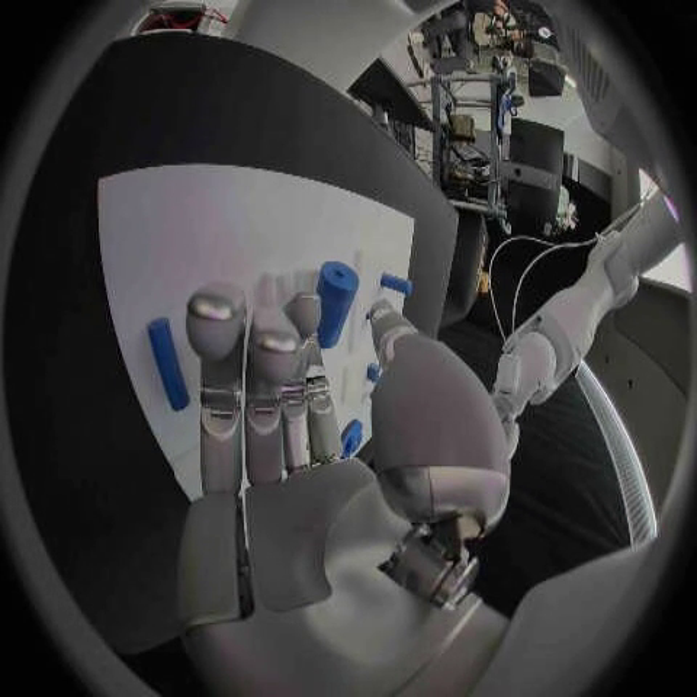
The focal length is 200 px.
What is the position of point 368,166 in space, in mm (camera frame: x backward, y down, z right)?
(-190, -170, 29)

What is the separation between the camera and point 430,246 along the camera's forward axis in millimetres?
397

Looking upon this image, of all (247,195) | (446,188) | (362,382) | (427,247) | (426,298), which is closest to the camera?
(247,195)

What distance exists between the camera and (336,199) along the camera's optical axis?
0.170m

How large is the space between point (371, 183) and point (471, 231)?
4.233ft

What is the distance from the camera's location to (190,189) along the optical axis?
3.30 inches

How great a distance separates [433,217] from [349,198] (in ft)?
0.958

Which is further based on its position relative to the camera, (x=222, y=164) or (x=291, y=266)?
(x=291, y=266)

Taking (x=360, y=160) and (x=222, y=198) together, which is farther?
(x=360, y=160)

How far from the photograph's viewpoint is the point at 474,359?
1742mm

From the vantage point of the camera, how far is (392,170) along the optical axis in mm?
224

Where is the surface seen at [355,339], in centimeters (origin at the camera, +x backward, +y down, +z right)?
(-25.9, -0.9, 1.6)

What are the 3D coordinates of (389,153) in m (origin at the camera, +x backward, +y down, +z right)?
(-0.208, -0.210, 0.063)

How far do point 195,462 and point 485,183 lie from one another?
221.5 centimetres

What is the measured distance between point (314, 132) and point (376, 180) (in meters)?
0.103

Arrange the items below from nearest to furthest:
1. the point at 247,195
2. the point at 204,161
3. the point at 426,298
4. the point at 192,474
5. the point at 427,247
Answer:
1. the point at 204,161
2. the point at 247,195
3. the point at 192,474
4. the point at 427,247
5. the point at 426,298

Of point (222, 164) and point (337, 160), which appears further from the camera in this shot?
point (337, 160)

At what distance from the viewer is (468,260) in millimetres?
1134

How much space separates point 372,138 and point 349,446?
1.191 ft

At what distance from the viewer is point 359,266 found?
0.729ft

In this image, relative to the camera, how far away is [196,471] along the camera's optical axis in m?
0.139

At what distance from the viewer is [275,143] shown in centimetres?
11.3

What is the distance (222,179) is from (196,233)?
34mm
